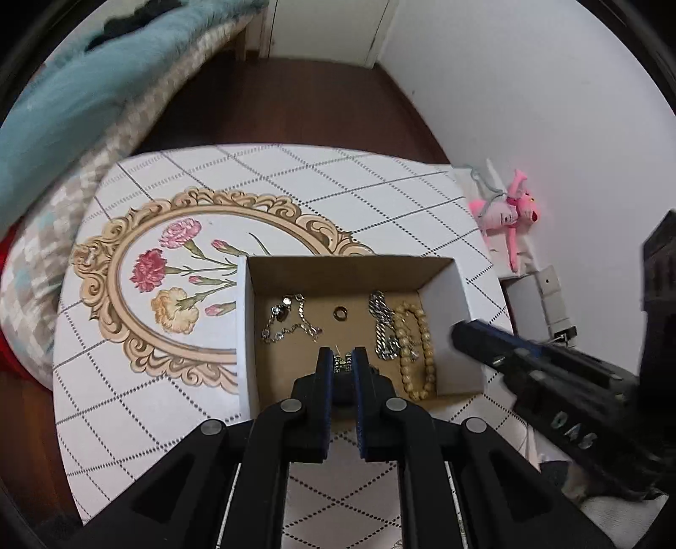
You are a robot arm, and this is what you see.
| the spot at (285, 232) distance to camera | 26 centimeters |
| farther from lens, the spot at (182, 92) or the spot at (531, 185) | The spot at (182, 92) |
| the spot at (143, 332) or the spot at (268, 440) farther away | The spot at (143, 332) |
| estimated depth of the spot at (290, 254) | 25 centimeters |
